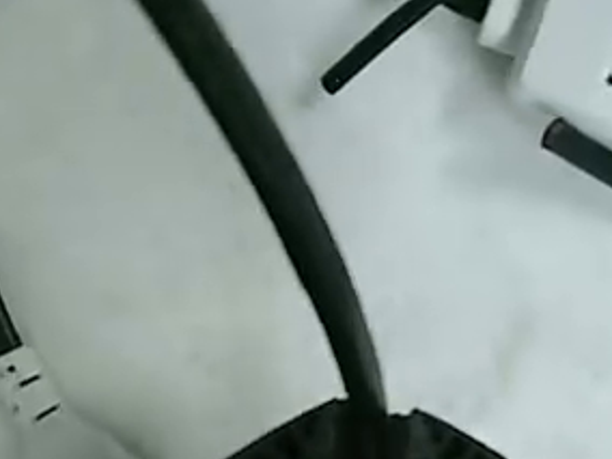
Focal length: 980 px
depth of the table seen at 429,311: 18.6 cm
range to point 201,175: 19.3 cm
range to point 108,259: 19.9 cm
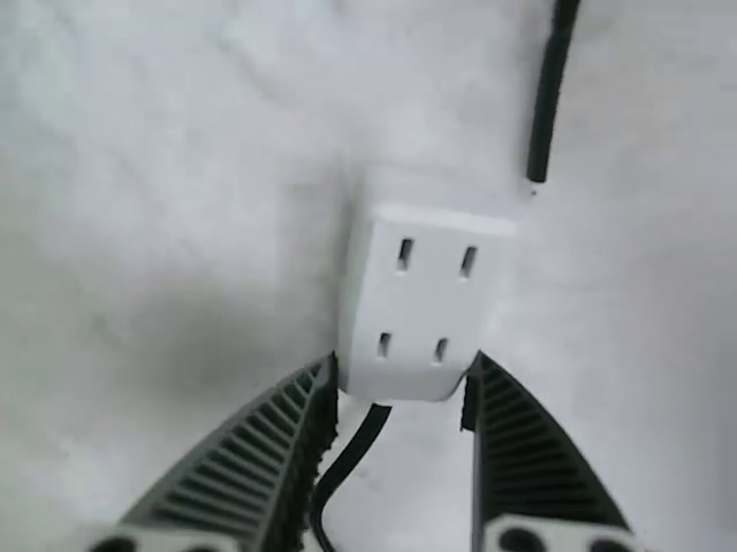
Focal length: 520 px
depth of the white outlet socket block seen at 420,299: 10.3 cm
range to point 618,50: 9.0 cm
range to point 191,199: 10.2 cm
